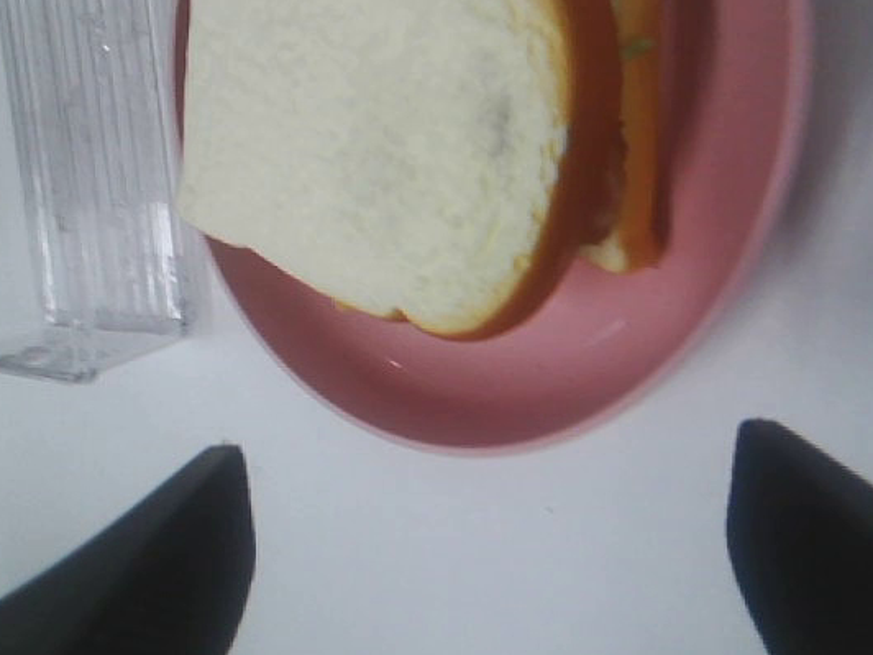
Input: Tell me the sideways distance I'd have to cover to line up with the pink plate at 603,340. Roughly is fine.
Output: Right by 0.03 meters
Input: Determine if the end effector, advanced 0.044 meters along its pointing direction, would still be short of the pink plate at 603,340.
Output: Yep
